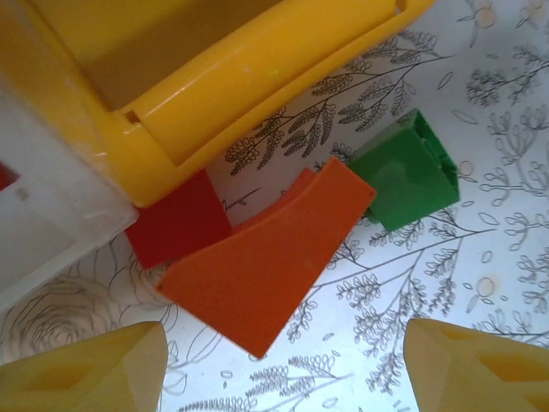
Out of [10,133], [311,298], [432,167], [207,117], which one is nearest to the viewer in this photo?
[10,133]

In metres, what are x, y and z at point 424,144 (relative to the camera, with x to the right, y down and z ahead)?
(0.050, -0.021, 0.115)

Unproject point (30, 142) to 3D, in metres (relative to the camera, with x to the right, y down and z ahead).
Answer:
(-0.048, -0.012, 0.069)

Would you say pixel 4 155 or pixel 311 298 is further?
pixel 311 298

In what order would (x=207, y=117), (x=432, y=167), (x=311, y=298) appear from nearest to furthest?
(x=207, y=117) → (x=432, y=167) → (x=311, y=298)

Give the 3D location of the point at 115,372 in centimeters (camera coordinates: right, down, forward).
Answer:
(-3.1, 3.2, 6.7)

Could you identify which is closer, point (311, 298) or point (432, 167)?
point (432, 167)

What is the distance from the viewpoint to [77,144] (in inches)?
2.91

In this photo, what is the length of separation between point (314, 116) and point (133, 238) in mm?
82

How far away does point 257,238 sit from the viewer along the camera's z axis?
102 mm

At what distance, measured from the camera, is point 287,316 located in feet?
0.341

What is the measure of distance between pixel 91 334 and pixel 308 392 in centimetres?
8.5

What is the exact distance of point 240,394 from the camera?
13.2 centimetres

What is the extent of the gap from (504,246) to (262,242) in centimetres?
12.3

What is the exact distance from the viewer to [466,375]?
0.208ft

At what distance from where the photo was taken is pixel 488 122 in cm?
15.6

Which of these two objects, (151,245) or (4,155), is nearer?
(4,155)

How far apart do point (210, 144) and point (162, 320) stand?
0.070 metres

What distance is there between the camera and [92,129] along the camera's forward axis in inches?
2.92

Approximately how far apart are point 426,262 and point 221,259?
9.6 centimetres

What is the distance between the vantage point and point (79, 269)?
0.122 m

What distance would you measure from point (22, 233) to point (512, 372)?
114mm

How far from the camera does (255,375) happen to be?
0.438ft
